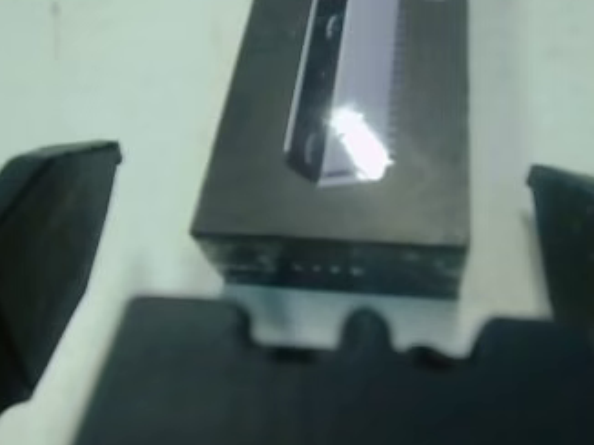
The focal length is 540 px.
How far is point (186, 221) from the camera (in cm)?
13.1
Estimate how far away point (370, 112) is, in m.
0.108
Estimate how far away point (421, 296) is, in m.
0.112
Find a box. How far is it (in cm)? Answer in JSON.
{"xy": [339, 168], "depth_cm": 10.2}
